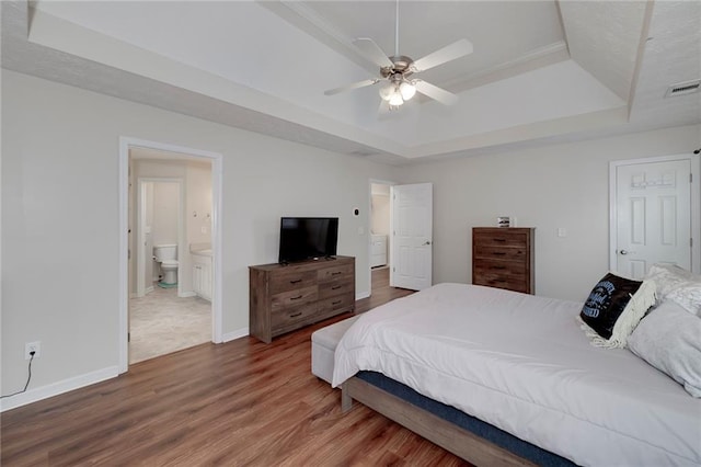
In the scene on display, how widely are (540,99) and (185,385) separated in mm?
5191

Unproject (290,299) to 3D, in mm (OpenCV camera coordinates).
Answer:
(-728, 808, 3688)

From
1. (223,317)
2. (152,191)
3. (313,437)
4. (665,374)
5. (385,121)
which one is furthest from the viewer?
(152,191)

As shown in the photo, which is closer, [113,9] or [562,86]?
[113,9]

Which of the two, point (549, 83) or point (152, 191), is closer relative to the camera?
point (549, 83)

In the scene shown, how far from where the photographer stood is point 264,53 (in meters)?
3.00

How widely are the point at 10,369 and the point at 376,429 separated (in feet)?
8.99

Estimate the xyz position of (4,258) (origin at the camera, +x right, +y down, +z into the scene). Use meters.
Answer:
(-2.57, 0.18, 2.25)

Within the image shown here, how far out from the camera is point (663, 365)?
4.40ft

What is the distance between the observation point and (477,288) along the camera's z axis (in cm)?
307

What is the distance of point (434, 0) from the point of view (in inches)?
107

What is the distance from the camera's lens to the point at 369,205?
18.4 feet

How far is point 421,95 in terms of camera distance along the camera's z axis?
15.5ft

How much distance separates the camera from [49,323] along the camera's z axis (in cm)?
244

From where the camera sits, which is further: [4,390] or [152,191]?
[152,191]

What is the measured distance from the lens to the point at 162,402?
2324mm

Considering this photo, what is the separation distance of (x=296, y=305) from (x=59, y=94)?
115 inches

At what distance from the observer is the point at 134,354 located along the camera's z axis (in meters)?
3.10

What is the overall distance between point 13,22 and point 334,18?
2.37 metres

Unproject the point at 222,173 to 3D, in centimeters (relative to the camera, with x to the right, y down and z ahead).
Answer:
(-147, -69, 349)

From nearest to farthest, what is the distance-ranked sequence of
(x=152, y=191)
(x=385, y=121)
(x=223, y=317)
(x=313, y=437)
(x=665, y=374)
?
(x=665, y=374)
(x=313, y=437)
(x=223, y=317)
(x=385, y=121)
(x=152, y=191)

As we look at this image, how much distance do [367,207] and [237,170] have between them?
8.43 ft

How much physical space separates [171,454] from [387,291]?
4542 millimetres
